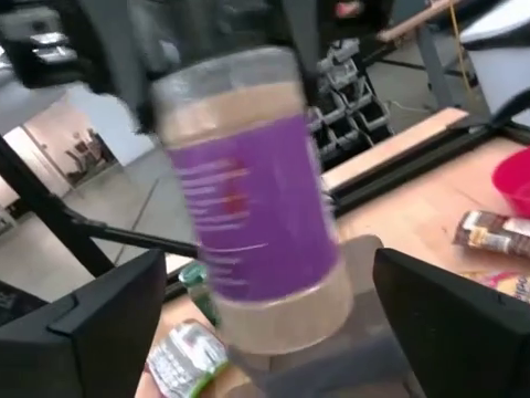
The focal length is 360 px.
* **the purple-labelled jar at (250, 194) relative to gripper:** 6 millimeters to the left, 22 millimeters up, 1 millimeter forward.
